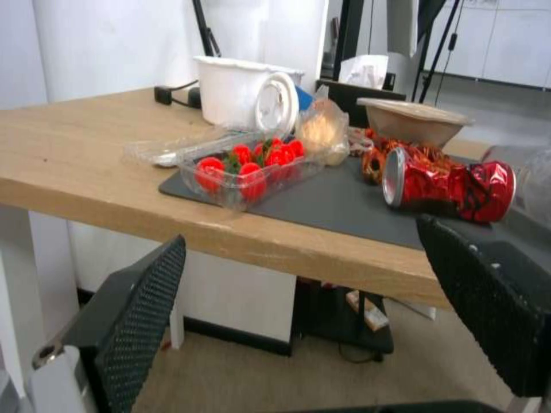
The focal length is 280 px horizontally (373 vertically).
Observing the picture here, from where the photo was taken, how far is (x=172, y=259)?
104 millimetres

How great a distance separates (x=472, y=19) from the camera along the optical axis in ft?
6.971

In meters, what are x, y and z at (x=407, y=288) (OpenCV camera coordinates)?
(0.106, 0.046, 0.224)

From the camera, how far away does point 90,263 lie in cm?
110.5

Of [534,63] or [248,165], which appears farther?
[534,63]

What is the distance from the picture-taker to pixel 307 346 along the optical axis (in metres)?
1.146

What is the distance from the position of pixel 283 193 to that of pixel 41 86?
3.077ft

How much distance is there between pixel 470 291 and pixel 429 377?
1.249 m

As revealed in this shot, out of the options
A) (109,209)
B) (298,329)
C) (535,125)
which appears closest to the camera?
(109,209)

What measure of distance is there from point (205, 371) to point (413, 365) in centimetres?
83.3

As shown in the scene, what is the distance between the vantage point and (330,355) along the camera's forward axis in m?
1.125

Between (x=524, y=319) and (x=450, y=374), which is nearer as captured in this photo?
(x=524, y=319)

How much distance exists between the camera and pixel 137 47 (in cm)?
83.3

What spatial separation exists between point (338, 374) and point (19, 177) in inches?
41.53

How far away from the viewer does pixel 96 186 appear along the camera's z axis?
27.0 centimetres

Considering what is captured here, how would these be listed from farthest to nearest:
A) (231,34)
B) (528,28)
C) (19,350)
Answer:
(528,28) > (231,34) > (19,350)

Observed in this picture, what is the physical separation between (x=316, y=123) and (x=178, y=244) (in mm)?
329

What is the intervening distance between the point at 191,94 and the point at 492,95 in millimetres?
2971

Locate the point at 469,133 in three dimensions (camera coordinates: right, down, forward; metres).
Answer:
(1.854, -0.561, 2.646)

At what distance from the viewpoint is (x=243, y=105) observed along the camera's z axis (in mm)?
484

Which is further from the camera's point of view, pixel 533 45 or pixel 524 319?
pixel 533 45

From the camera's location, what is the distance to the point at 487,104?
2570mm

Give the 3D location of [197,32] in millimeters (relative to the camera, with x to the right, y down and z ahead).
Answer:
(-225, -388, 799)
